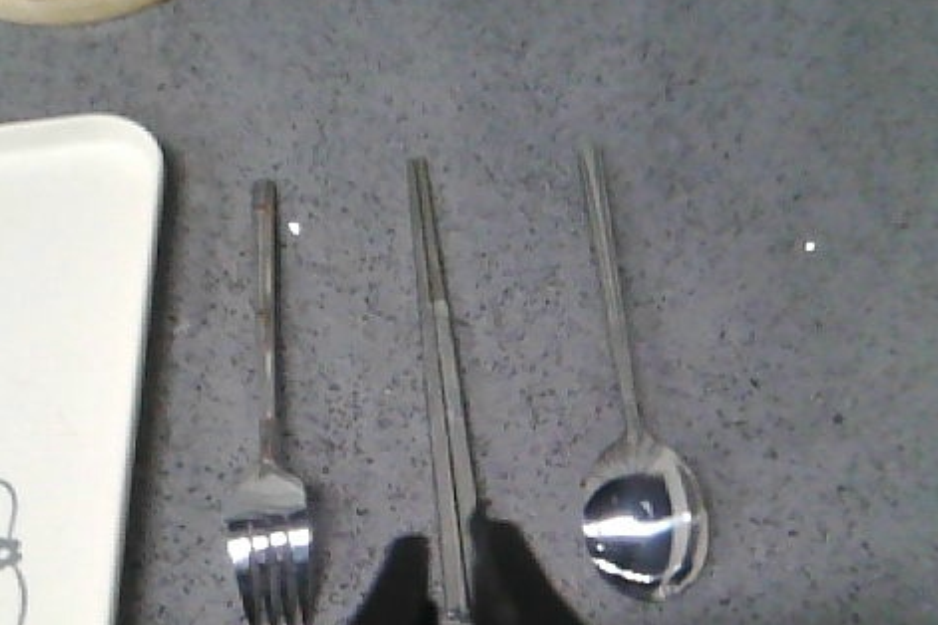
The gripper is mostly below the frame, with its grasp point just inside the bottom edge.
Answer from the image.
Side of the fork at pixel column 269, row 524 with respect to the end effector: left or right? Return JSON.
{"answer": "left"}
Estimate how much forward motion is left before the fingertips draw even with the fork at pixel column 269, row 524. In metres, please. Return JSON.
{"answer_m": 0.156}
